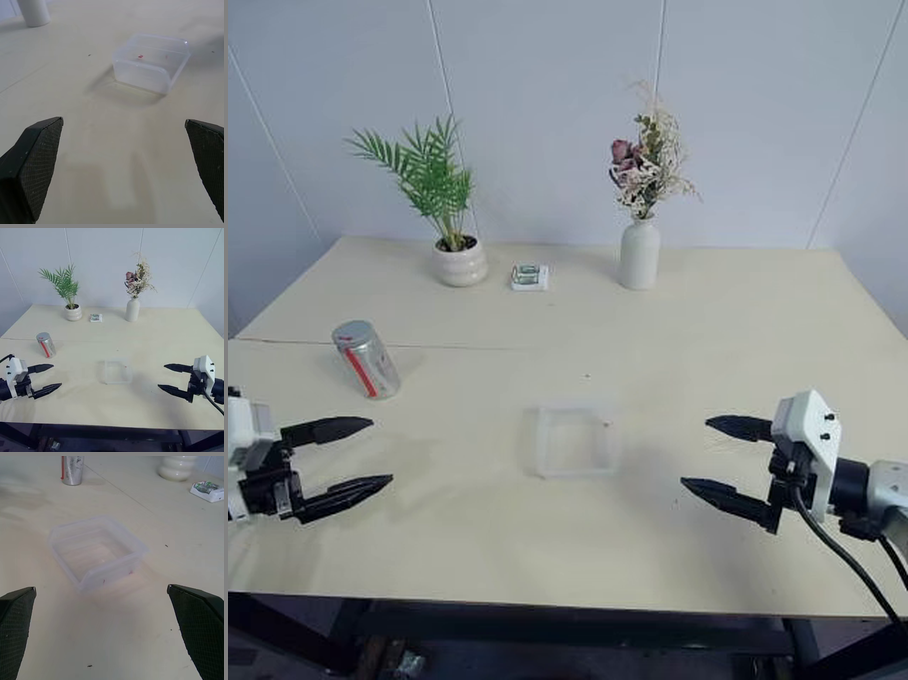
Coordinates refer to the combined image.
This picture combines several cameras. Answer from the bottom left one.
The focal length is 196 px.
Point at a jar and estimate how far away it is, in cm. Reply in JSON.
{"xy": [176, 468], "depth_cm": 55.4}
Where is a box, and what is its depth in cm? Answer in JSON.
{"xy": [98, 552], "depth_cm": 31.4}
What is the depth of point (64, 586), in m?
0.26
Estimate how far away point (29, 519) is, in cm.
36.6
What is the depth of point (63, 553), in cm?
30.6
